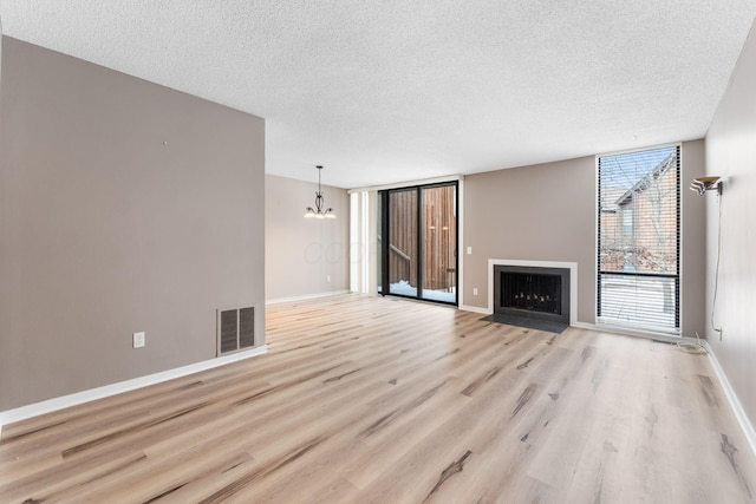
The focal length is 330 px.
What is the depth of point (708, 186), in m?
2.98
